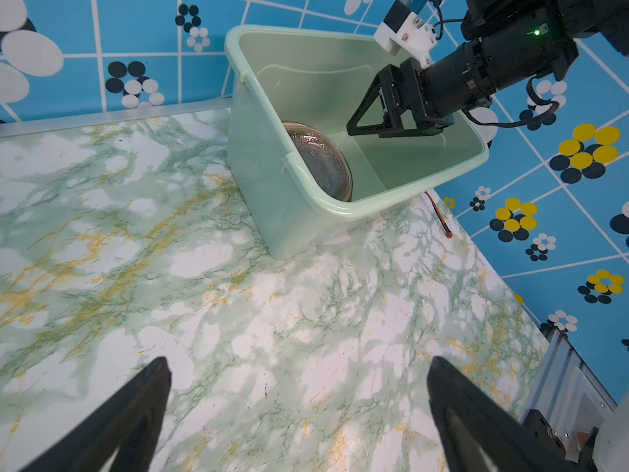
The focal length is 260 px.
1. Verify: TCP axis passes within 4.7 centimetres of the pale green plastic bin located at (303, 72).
nope
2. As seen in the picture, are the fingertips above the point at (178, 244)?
nope
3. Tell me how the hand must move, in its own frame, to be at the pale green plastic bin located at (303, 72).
1.5 centimetres right / 9.6 centimetres up / 38.5 centimetres forward
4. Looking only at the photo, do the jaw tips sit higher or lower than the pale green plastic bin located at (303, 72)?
lower
